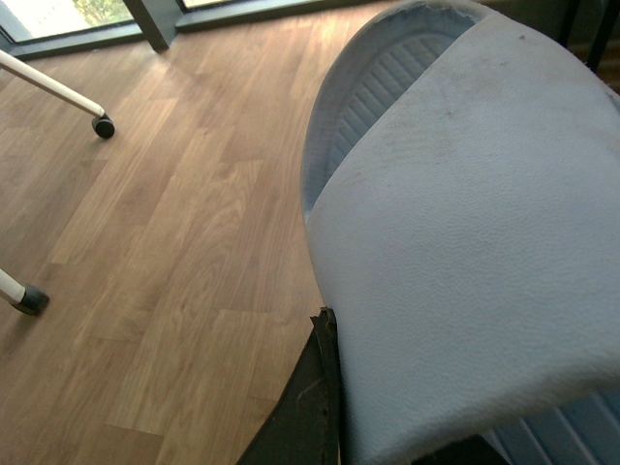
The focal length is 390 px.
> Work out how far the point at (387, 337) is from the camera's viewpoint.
It's roughly 2.7 inches from the lens.
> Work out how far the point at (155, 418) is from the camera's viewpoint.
It's roughly 22.3 inches from the lens.
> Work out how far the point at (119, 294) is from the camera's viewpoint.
It's roughly 28.3 inches from the lens.
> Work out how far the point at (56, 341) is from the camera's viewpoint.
It's roughly 27.5 inches from the lens.
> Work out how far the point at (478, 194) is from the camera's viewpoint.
It's roughly 2.7 inches from the lens.
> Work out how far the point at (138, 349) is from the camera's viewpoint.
It's roughly 25.2 inches from the lens.
